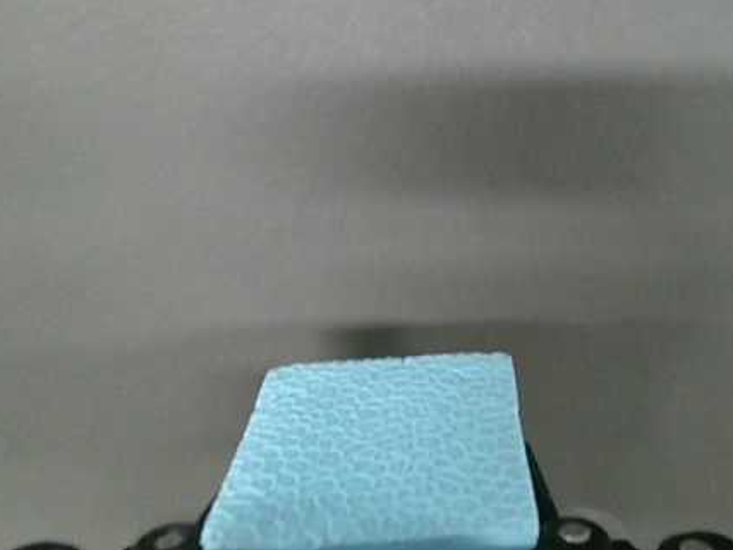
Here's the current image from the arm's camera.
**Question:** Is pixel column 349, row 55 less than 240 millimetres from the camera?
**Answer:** Yes.

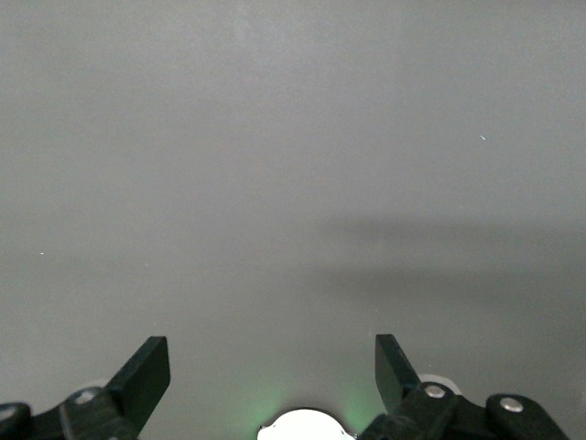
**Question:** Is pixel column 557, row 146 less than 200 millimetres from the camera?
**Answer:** No.

